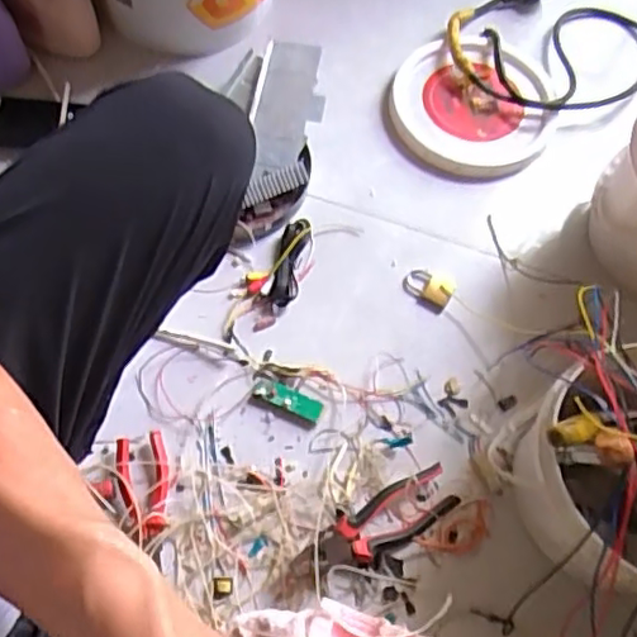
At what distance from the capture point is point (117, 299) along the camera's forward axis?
1.550 ft

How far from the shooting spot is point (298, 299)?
2.952 ft

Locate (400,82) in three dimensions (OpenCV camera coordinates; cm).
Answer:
(11.6, -34.3, 106.8)

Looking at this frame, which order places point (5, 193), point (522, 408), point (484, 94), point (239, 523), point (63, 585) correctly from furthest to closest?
point (484, 94) > point (522, 408) > point (239, 523) > point (5, 193) > point (63, 585)

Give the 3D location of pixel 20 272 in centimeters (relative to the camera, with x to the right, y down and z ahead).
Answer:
(-18.6, -2.9, 44.2)

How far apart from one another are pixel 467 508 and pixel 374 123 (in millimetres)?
529

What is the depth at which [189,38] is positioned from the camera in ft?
3.33

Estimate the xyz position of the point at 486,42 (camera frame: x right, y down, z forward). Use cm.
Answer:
(24.4, -40.7, 109.1)

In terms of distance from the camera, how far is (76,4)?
0.93m

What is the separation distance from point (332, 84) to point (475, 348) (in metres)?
0.41

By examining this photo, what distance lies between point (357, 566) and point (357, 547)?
19mm

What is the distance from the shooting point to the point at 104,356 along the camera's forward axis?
0.49m

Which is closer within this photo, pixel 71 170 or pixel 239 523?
pixel 71 170

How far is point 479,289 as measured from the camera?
926 millimetres

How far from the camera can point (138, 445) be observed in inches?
31.60

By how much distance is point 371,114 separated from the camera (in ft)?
3.38

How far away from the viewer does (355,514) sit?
789 mm

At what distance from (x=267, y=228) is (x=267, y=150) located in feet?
0.37

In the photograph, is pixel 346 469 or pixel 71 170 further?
pixel 346 469

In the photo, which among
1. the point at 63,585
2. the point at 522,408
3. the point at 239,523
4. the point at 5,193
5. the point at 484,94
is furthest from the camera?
the point at 484,94

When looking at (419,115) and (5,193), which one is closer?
(5,193)

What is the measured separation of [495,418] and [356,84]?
1.637 feet

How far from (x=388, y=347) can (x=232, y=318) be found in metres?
0.19
